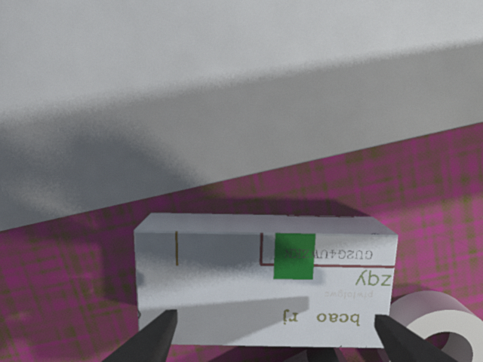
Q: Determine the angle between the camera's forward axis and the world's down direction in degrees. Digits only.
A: 11
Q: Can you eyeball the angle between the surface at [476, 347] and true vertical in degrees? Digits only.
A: 89
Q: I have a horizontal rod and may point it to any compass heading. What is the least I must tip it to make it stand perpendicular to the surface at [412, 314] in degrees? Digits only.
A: 0
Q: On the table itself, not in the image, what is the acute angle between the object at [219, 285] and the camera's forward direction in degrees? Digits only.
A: 89
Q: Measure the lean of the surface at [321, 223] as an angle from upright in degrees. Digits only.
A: 0
